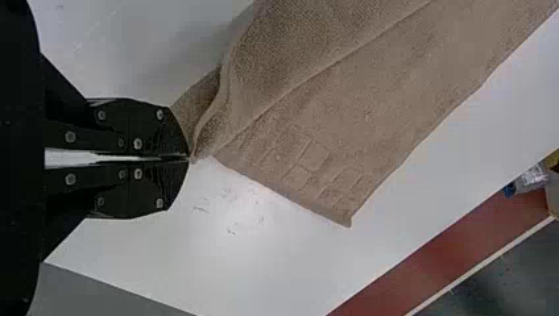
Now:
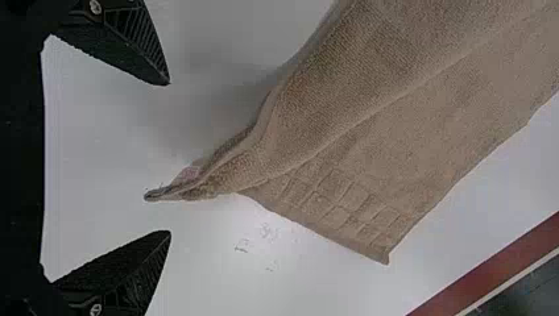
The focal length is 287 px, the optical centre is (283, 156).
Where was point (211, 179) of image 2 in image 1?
moved
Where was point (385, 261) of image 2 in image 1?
[347, 224]
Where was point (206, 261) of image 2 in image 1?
[166, 220]
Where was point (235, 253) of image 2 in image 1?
[196, 213]
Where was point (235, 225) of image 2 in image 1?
[194, 183]
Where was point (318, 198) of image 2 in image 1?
[277, 156]
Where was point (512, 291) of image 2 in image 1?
[484, 273]
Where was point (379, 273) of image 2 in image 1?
[343, 236]
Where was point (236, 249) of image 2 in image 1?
[195, 208]
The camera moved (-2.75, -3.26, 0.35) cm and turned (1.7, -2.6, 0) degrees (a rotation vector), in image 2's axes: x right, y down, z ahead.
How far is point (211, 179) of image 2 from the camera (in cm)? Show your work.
In image 1: it moved, so can't triangulate
Depth by eye: about 24.2 cm
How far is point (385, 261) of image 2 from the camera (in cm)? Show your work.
In image 1: (347, 224)
Lens distortion: small
Without the rotation = (347, 224) rotated by (-1.7, 2.6, 0) degrees = (361, 234)
Disparity in y = 234 - 261 = -27 px
Pixels from centre = 234 - 156 = 78 px
Depth = (focal length * move down - pixels from centre * move ahead) / disparity = (287 * (-3.26) - 78 * 0.35) / (-27) = (-935.62 - 27.3) / (-27) = -962.92 / (-27) = 35.7 cm
